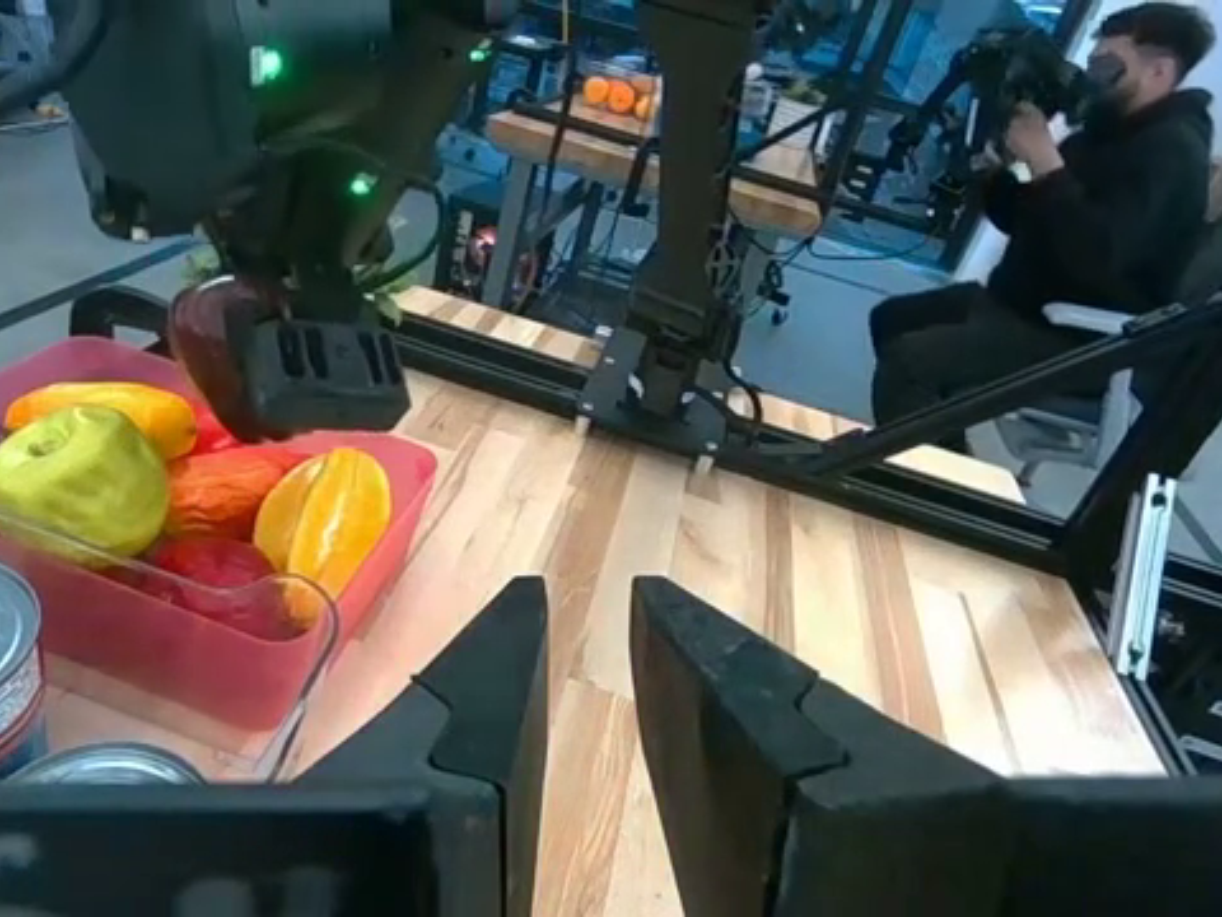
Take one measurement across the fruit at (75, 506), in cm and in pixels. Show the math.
Physical size ~ 7.0 cm
Edge pixels: (75, 408), (75, 561)
Size in pixels = 561 - 408 = 153 px
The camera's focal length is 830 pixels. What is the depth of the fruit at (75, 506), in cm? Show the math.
Distance from the camera = focal length * physical size / size in pixels = 830 * 7.0 / 153 = 38.0 cm
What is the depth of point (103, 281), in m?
2.641
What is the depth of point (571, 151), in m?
1.844
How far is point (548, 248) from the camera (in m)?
2.694
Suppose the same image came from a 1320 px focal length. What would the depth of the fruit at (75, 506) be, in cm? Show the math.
Distance from the camera = focal length * physical size / size in pixels = 1320 * 7.0 / 153 = 60.4 cm
